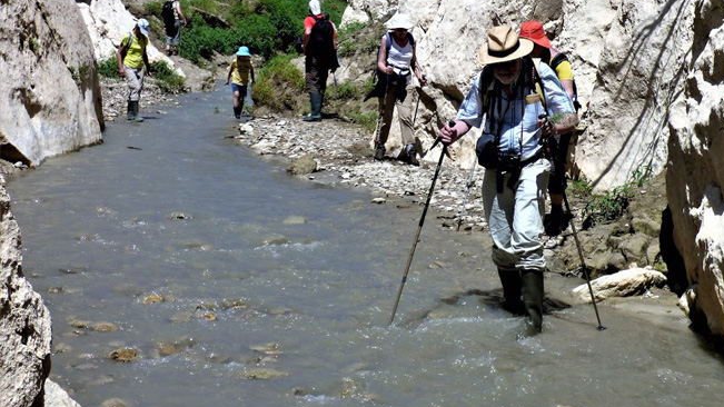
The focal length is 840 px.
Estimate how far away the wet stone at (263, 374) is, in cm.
502.0
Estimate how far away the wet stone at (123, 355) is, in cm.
509.0
